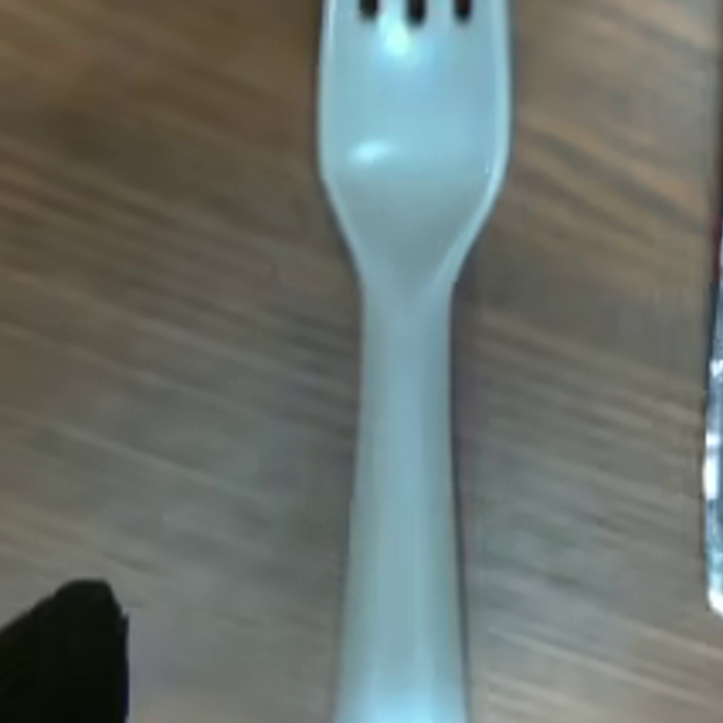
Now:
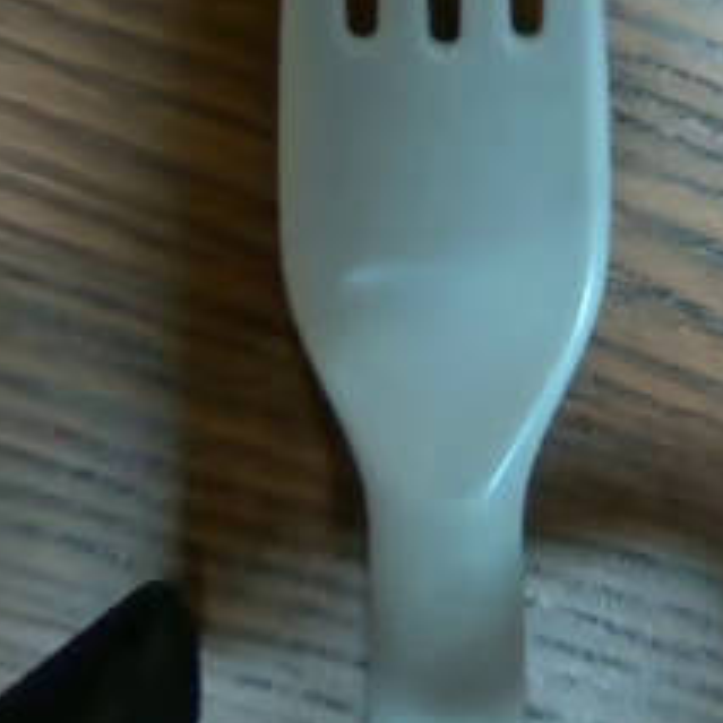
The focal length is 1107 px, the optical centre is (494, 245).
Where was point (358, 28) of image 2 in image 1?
[366, 10]
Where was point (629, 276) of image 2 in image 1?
[524, 167]
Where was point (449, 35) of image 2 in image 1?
[418, 18]
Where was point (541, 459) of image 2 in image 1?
[470, 277]
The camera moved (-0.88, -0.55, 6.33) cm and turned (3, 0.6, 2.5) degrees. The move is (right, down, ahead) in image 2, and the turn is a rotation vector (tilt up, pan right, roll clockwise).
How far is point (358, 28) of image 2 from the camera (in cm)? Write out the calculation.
In image 1: (366, 10)
Lens distortion: small
Corrected for the turn = (366, 10) rotated by (-3, -0.6, -2.5) degrees = (347, 76)
Disparity in y = 76 - 28 = 48 px
Pixels from centre = 76 - 245 = -169 px
Depth = (focal length * move down - pixels from centre * move ahead) / disparity = (1107 * (-0.55) - (-169) * 6.33) / 48 = (-608.85 - (-1069.77)) / 48 = 460.92 / 48 = 9.6 cm
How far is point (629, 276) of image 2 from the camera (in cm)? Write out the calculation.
In image 1: (524, 167)
Lens distortion: small
Corrected for the turn = (524, 167) rotated by (-3, -0.6, -2.5) degrees = (510, 224)
Disparity in x = 510 - 629 = -119 px
Pixels from centre = 510 - 494 = 16 px
Depth = (focal length * move right - pixels from centre * move ahead) / disparity = (1107 * (-0.88) - 16 * 6.33) / (-119) = (-974.16 - 101.28) / (-119) = -1075.44 / (-119) = 9.0 cm
